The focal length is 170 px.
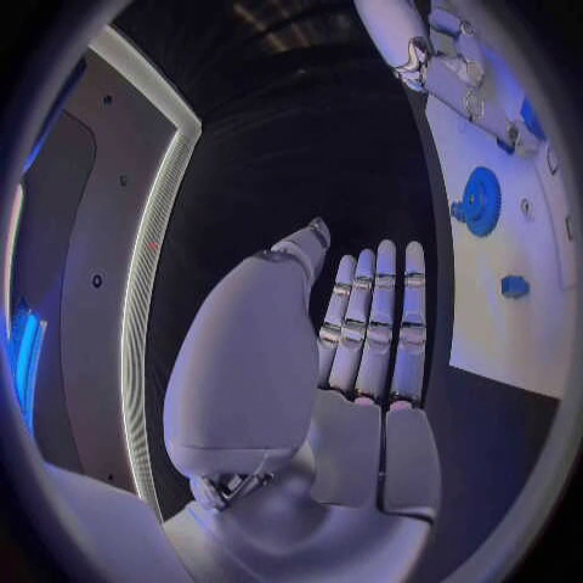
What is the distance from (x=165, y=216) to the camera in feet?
3.230

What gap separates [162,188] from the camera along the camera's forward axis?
0.956 meters

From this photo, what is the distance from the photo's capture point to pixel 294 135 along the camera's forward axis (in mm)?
733

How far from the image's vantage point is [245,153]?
2.767 ft

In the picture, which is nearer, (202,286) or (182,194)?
(202,286)

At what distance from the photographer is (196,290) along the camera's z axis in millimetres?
731

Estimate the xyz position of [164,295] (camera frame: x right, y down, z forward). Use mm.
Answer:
(-797, 21, 828)

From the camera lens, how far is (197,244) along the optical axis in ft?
2.610

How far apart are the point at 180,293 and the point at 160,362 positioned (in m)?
0.371

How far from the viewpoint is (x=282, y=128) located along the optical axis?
787 millimetres

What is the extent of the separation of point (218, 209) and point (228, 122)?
86.3 cm

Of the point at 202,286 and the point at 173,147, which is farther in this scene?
the point at 173,147

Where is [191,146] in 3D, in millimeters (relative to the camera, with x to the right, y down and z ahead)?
(-985, -1113, 1157)

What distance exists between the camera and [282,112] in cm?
83.5

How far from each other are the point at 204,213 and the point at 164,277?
428mm

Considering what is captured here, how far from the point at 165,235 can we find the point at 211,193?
1.589 feet

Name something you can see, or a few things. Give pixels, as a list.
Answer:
- gear (480, 201)
